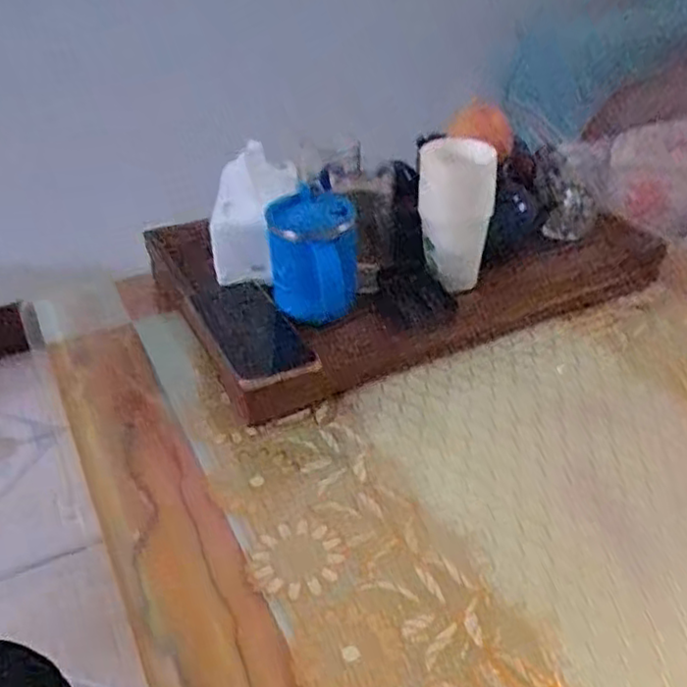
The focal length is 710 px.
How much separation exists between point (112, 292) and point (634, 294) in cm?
61.9

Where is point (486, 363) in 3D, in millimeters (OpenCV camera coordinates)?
(146, 21, 725)

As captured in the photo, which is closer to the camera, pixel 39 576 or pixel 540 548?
pixel 540 548

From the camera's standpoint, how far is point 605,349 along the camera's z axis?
0.747 metres

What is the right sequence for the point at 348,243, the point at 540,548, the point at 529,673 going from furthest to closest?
the point at 348,243 → the point at 540,548 → the point at 529,673

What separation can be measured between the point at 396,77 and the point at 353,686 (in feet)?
2.181

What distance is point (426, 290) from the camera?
0.733 meters

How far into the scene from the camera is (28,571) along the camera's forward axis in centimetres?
104.6

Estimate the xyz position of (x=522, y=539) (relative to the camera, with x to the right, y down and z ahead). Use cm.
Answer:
(13.9, 15.2, 55.2)

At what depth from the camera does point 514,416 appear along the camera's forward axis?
25.88 inches

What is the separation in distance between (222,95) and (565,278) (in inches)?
16.80

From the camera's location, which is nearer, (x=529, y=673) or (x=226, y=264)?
(x=529, y=673)

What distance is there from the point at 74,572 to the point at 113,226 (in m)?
0.509

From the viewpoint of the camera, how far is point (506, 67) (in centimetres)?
105.8

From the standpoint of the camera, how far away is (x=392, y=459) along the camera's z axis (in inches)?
24.17

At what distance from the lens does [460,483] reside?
0.594 meters

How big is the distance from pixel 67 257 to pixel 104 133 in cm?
45.4

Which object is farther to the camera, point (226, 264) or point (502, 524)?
point (226, 264)

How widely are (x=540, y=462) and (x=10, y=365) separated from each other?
3.531 feet

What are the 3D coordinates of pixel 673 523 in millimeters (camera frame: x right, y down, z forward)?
(258, 141, 555)

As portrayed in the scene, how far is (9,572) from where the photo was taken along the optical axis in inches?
41.49

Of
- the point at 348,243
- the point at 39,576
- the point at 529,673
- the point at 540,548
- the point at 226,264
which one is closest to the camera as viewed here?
the point at 529,673

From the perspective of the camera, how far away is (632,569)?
0.528m
